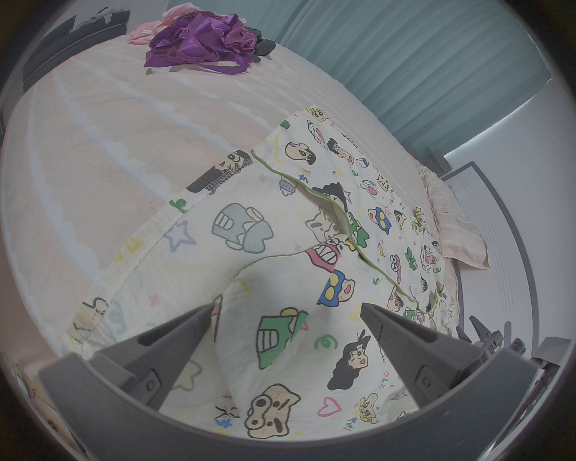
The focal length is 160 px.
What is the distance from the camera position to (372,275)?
0.167 metres

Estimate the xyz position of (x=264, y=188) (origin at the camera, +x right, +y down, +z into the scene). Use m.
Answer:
(-0.020, -0.037, 0.133)

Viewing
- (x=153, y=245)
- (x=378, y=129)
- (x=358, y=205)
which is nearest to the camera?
(x=153, y=245)

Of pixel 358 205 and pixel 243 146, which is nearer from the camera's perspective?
pixel 243 146

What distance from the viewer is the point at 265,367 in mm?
82

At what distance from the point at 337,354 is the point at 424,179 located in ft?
3.369

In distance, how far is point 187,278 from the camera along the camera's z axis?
0.086m

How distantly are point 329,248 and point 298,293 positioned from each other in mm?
54

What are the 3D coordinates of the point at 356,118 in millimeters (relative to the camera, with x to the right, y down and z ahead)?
(252, -406, 456)

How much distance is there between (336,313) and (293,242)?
78 millimetres

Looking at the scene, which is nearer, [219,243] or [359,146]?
[219,243]

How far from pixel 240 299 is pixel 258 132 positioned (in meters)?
0.181

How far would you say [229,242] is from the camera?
0.109 metres

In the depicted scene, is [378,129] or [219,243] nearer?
[219,243]

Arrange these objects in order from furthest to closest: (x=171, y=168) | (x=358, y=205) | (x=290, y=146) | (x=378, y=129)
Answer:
(x=378, y=129) → (x=358, y=205) → (x=290, y=146) → (x=171, y=168)

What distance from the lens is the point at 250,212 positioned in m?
0.123

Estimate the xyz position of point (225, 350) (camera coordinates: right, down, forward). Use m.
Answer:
(-0.038, 0.073, 0.076)

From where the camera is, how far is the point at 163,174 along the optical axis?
0.100m

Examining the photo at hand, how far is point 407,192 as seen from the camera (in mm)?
412

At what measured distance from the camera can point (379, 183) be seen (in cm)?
28.5

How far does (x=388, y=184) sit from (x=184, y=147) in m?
0.375

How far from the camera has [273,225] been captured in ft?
0.421

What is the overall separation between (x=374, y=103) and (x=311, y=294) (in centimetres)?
153.3
